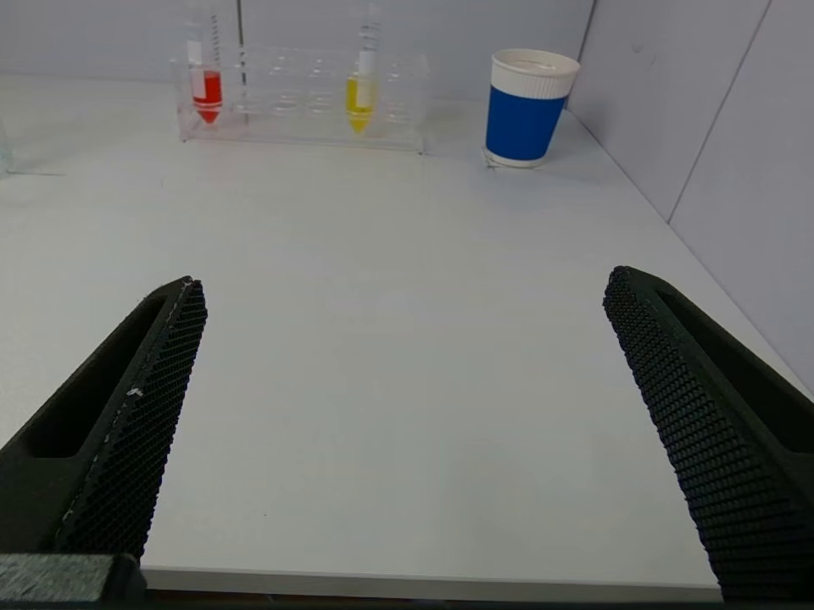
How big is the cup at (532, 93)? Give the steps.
Real size ≈ 11.1 cm
Edge pixels: (527, 167), (536, 50)
Size in pixels = √((536 - 527)² + (167 - 50)²) = 117 px
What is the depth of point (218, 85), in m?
0.516
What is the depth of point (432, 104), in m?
0.657
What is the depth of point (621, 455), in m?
0.264
